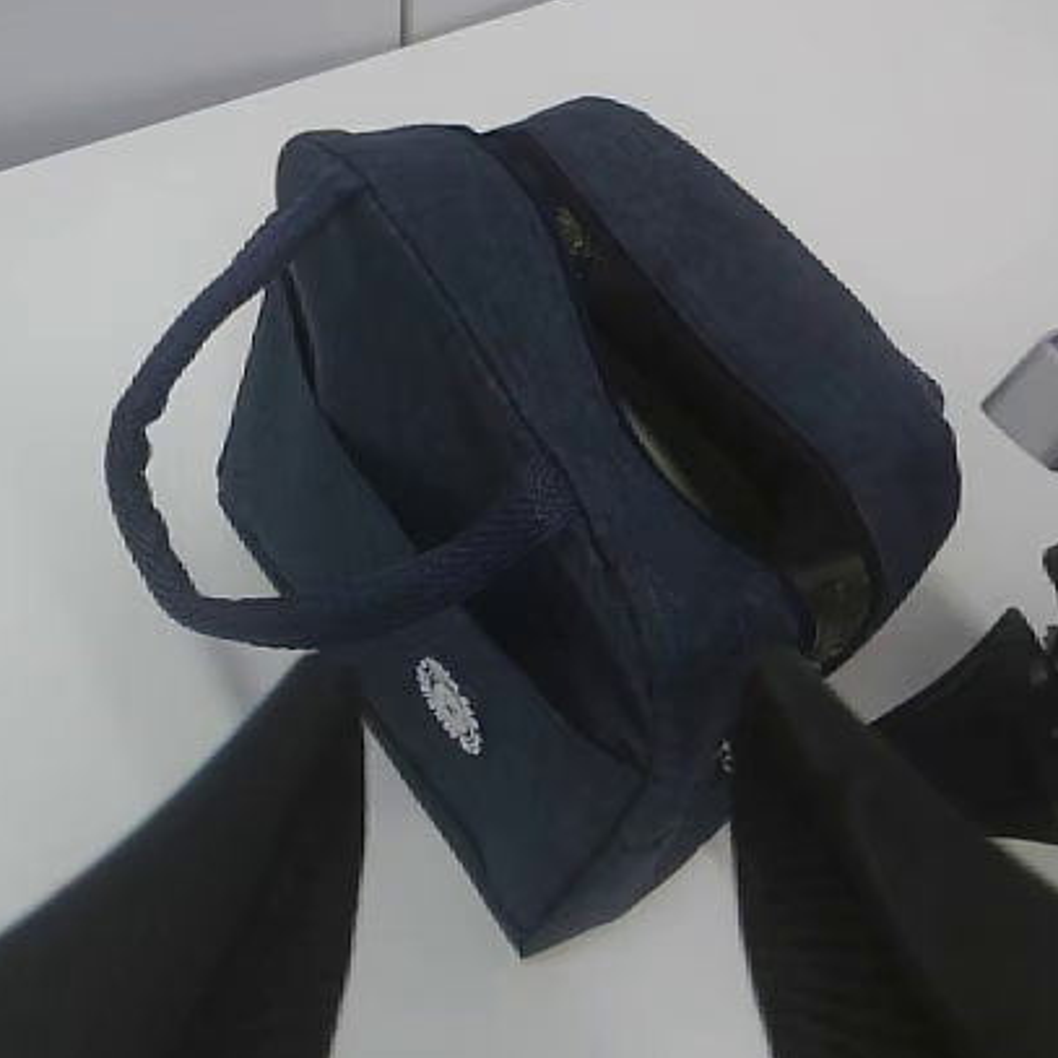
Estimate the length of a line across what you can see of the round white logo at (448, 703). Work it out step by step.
Actual size ~ 3.0 cm
Edges: (419, 660), (480, 751)
Apparent size = sqrt((480 - 419)**2 + (751 - 660)**2) = 110 px
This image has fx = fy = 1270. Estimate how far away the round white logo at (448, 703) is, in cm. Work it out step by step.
Depth = focal length * actual size / apparent size = 1270 * 3.0 / 110 = 34.6 cm
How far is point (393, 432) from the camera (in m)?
0.345
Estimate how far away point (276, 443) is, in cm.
40.3
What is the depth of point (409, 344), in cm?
32.7
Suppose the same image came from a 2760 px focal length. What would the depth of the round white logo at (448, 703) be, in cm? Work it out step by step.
Depth = focal length * actual size / apparent size = 2760 * 3.0 / 110 = 75.3 cm
